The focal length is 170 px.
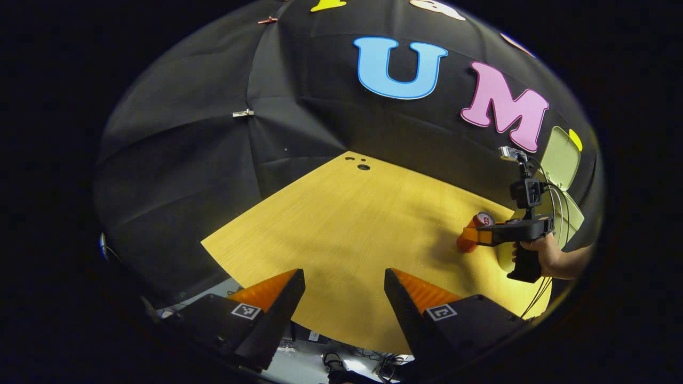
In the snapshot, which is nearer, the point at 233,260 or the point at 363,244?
the point at 233,260

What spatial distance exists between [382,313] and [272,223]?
0.324m

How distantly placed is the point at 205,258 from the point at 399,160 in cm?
106.1

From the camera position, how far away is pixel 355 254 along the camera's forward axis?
33.5 centimetres

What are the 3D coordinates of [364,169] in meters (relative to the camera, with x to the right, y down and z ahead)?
(0.094, -0.127, 0.690)

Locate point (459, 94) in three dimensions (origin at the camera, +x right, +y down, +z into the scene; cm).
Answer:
(39.5, -39.2, 37.0)

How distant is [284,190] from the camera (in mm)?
505

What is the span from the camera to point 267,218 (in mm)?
394

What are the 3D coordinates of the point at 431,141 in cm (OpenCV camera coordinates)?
(34.1, -23.6, 55.3)

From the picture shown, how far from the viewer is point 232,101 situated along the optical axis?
460 mm

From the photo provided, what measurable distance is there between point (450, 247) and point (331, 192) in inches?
15.30

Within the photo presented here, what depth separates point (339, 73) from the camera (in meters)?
0.505

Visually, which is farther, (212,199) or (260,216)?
(212,199)

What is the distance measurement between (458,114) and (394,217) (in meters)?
0.466

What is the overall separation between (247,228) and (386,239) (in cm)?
33.0

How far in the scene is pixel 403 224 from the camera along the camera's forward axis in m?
0.429

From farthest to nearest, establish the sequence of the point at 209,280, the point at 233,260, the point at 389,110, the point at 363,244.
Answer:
the point at 209,280, the point at 389,110, the point at 363,244, the point at 233,260

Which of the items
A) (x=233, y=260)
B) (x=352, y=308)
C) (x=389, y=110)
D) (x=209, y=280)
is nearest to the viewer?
(x=352, y=308)

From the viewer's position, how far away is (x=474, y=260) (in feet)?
1.052

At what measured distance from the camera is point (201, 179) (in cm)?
50.0

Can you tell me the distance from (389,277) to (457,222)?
452 millimetres

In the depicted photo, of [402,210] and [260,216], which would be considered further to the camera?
[402,210]

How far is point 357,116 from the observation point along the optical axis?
2.047 feet
